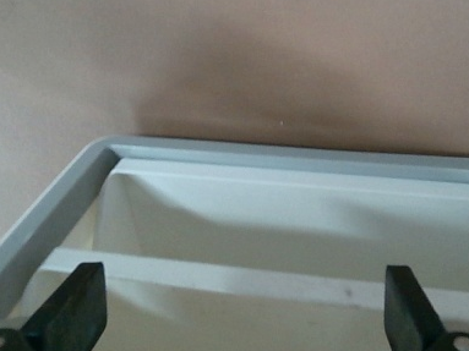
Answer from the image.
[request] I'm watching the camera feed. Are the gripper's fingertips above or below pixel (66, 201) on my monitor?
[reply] below
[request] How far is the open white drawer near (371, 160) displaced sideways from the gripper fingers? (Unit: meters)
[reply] 0.059 meters right
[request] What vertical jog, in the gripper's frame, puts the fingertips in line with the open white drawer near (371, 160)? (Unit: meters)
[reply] 0.030 meters up
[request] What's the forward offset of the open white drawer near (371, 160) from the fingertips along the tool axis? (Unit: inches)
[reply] 3.2 inches
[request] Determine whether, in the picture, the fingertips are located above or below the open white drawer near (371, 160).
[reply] below
